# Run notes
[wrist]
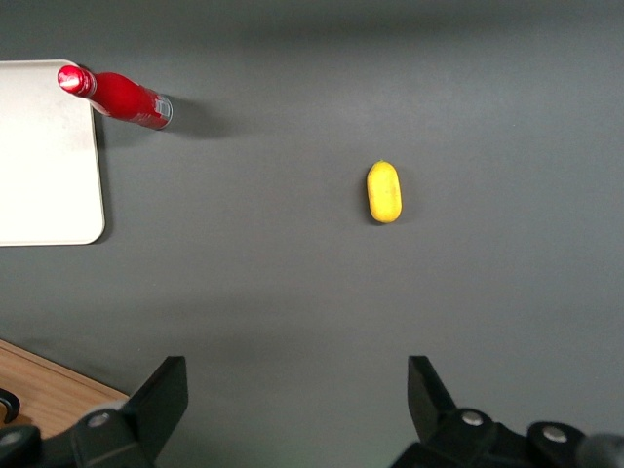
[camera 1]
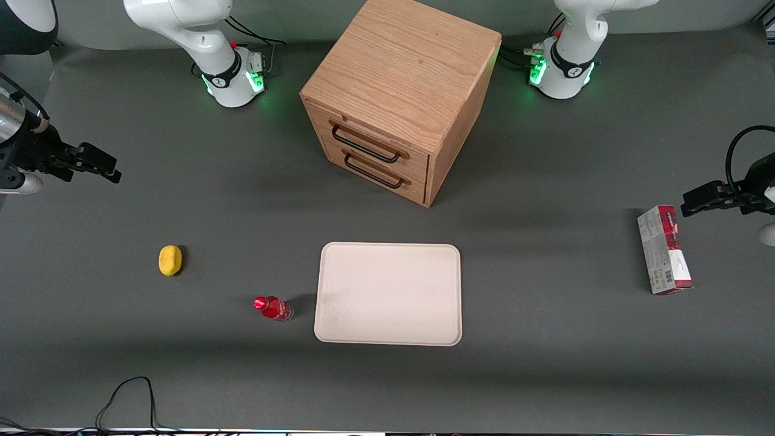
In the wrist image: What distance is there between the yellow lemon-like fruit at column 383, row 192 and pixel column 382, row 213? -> ~2.8 centimetres.
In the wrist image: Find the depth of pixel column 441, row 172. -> ~55.6 centimetres.
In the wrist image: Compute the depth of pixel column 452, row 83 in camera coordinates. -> ~53.8 centimetres.
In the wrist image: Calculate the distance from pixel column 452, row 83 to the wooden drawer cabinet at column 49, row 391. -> ~76.5 centimetres.
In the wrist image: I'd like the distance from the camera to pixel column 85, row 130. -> ~54.8 centimetres.
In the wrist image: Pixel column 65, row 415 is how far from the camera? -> ~57.5 centimetres.
